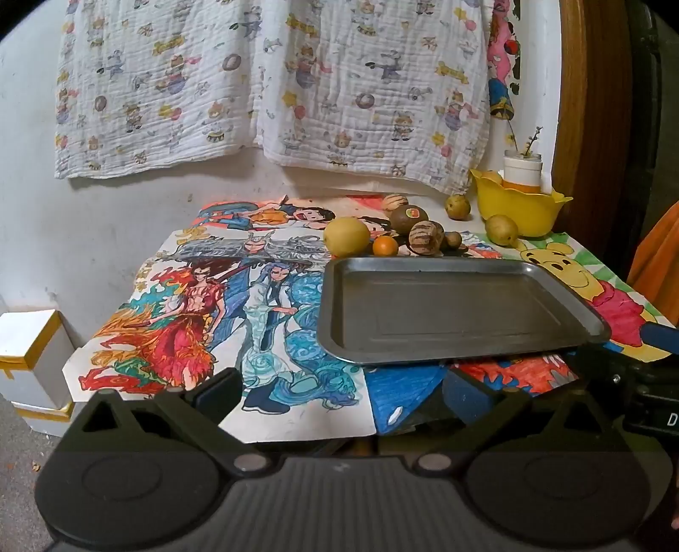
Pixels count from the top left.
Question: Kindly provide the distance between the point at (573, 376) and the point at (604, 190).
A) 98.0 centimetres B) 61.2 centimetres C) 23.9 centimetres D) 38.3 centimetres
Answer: B) 61.2 centimetres

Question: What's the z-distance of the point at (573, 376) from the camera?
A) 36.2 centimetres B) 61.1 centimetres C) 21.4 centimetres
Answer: C) 21.4 centimetres

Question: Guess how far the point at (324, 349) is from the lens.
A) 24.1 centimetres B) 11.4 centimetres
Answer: A) 24.1 centimetres

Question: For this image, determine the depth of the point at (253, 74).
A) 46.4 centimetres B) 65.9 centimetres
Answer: A) 46.4 centimetres

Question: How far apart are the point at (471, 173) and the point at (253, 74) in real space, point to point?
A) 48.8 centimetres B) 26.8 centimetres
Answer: A) 48.8 centimetres

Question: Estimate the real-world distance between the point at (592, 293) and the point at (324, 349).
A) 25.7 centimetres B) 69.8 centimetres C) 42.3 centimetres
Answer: C) 42.3 centimetres

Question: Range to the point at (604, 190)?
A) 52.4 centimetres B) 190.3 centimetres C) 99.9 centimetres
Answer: A) 52.4 centimetres

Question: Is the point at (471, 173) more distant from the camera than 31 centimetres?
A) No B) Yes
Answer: B) Yes

